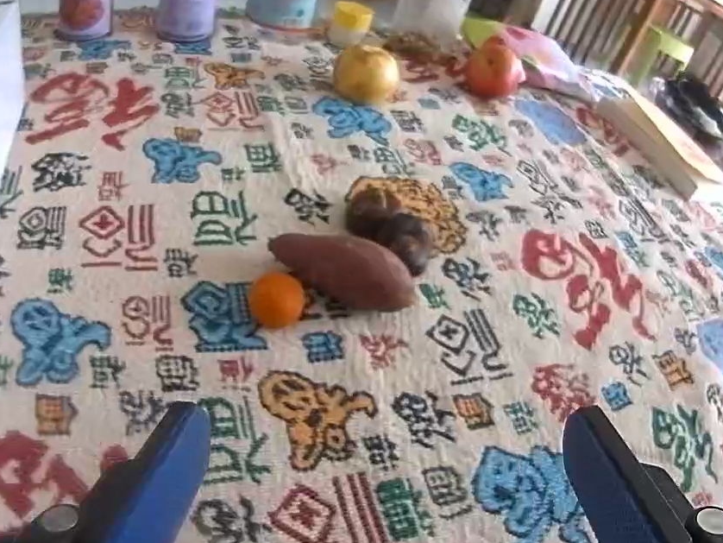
Q1. which is tinier in reality, the red apple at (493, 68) or the small orange at (277, 293)?
A1. small orange

Q2. Relative to the red apple, tell me if the small orange at (277, 293) is right or left in the image.
A2. left

Q3. Is the 2 centimeters opening of the gripper wide enough for the brown sweet potato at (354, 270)? Answer yes or no.
A3. No.

Q4. What depth direction, closer to the camera or farther from it, takes the brown sweet potato to the red apple?
A4. farther

Q5. quick one: does the red apple move right or left to get to the brown sweet potato?
A5. left

Q6. When the small orange at (277, 293) is moved over to the red apple, does it end up farther from the camera or closer to it?
A6. farther

